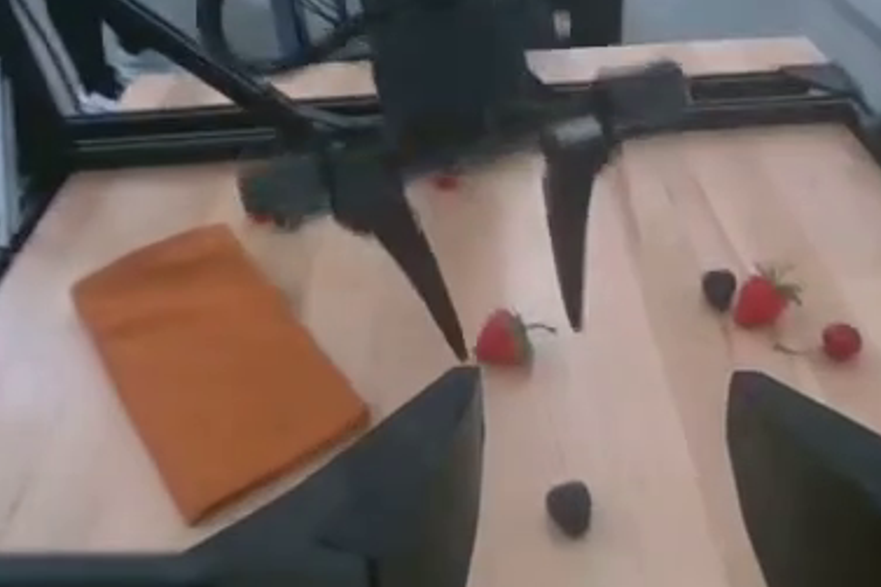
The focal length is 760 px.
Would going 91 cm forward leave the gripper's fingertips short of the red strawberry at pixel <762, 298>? No.
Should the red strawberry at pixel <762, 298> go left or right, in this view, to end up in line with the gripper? Left.
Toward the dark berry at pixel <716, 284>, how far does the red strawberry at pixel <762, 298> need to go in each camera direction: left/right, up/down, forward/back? Left 2.6 cm / up 1.0 cm / forward 2.0 cm.
